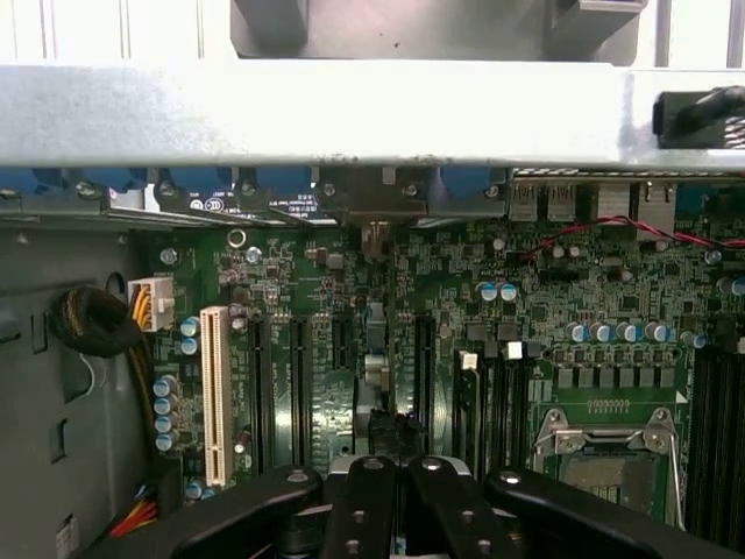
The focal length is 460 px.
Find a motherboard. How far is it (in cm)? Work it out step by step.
Location: (547, 358)
Edge pixels: (153, 342), (694, 370)
Apparent span = √((694 − 153)² + (370 − 342)²) = 542 px
True span ≈ 27.5 cm
Depth = focal length × true span / apparent span = 460 × 27.5 / 542 = 23.3 cm
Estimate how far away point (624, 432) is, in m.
0.231
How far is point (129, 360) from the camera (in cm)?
21.9
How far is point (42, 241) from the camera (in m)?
0.161
